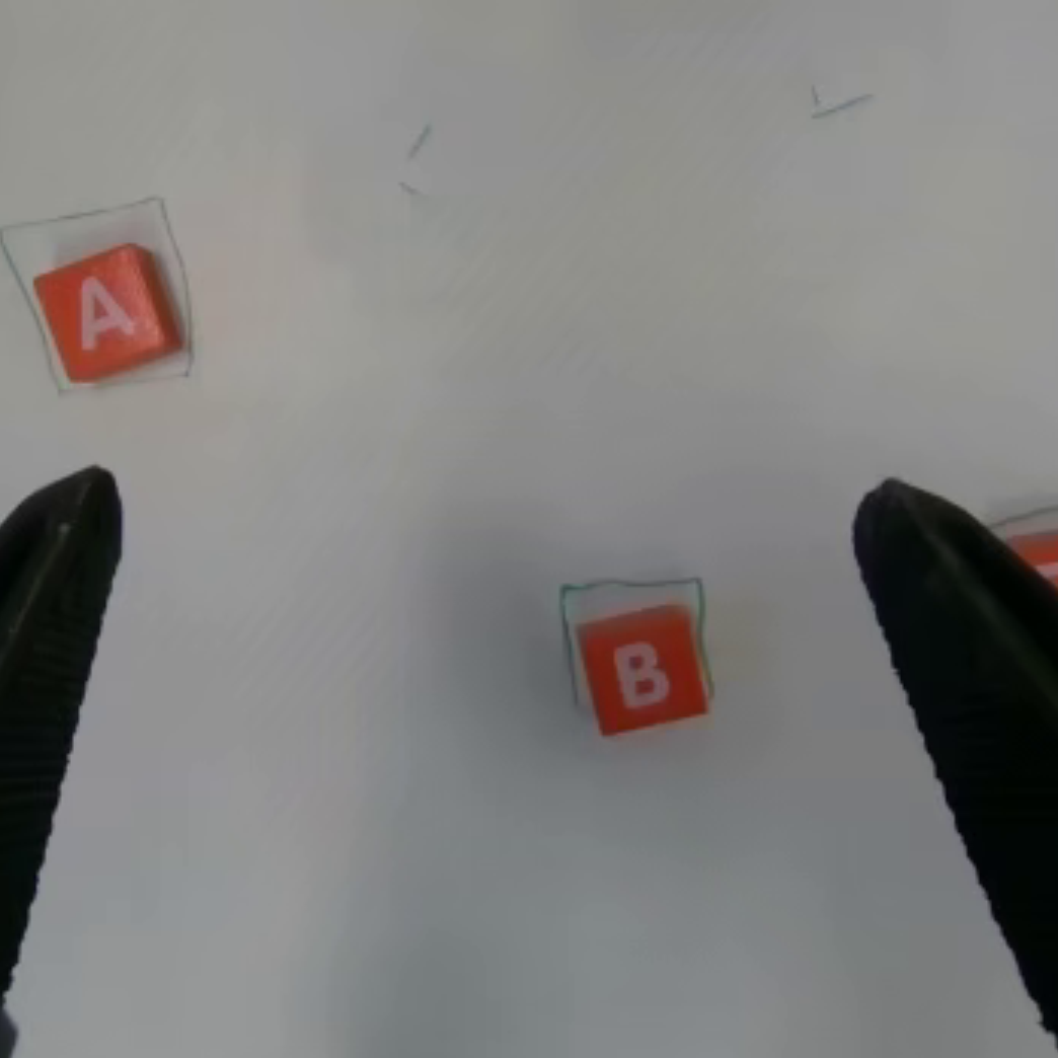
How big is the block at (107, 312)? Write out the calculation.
Physical size ≈ 3.3 cm
Edges: (50, 333), (165, 293)
Size in the image = √((165 - 50)² + (333 - 293)²) = 122 px
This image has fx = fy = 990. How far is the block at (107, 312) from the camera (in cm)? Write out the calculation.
Distance from the camera = focal length × physical size / size in the image = 990 × 3.3 / 122 = 26.8 cm
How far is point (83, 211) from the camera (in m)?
0.276
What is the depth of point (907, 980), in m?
0.287
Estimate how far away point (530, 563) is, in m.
0.280
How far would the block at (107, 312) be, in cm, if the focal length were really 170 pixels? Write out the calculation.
Distance from the camera = focal length × physical size / size in the image = 170 × 3.3 / 122 = 4.6 cm
